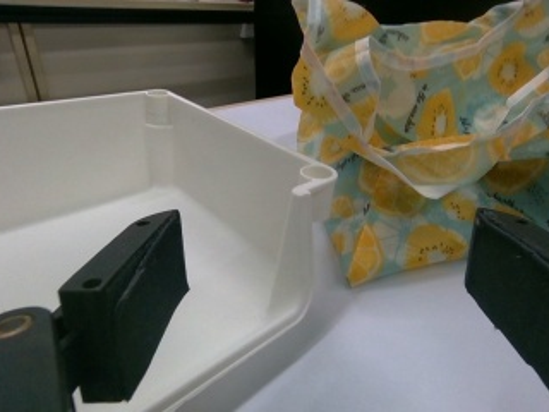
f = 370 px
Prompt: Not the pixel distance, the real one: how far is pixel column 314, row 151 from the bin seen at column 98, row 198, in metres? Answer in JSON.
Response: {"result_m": 0.176}

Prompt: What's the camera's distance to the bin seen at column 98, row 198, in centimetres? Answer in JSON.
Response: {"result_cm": 29.9}

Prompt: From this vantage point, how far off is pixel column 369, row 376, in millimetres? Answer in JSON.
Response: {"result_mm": 187}

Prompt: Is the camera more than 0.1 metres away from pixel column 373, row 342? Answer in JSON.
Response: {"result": true}

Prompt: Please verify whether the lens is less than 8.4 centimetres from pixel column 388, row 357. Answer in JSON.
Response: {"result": false}

